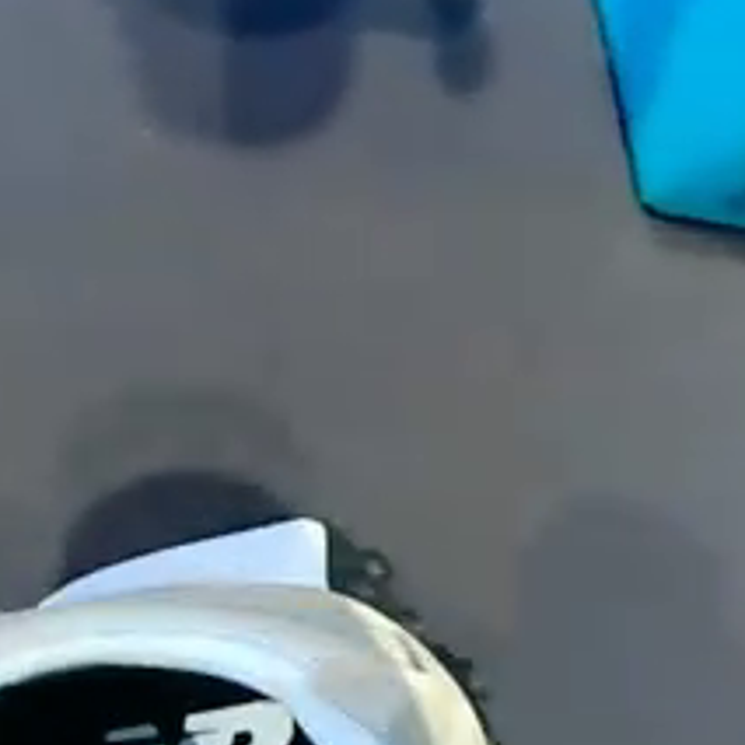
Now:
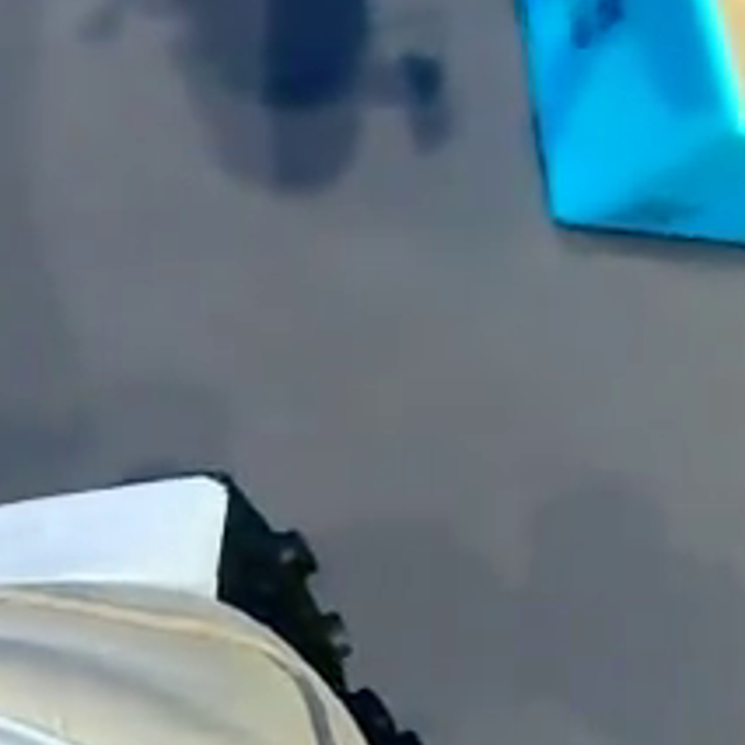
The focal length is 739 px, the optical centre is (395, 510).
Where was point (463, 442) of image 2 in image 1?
[514, 533]
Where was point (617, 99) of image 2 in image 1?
[736, 21]
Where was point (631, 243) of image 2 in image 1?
[739, 242]
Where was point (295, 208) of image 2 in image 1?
[259, 171]
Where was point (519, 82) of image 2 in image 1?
[582, 23]
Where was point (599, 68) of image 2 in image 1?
out of view
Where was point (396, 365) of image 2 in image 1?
[412, 412]
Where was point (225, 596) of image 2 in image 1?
moved
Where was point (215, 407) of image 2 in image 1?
[123, 475]
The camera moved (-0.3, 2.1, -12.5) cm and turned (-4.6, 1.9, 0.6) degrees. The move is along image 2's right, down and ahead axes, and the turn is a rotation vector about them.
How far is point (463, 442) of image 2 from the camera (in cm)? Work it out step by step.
In image 1: (514, 533)
Lens distortion: small
Without the rotation = (514, 533) rotated by (4.6, -1.9, -0.6) degrees = (489, 473)
Disparity in y = 473 - 442 = 31 px
Pixels from centre = 473 - 510 = -37 px
Depth = (focal length * move down - pixels from centre * move ahead) / disparity = (739 * 2.1 - (-37) * (-12.5)) / 31 = (1551.9 - 462.5) / 31 = 1089.4 / 31 = 35.1 cm
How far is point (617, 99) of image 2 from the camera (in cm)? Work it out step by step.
In image 1: (736, 21)
Lens distortion: too large to triangulate
Depth by eye: about 28.8 cm
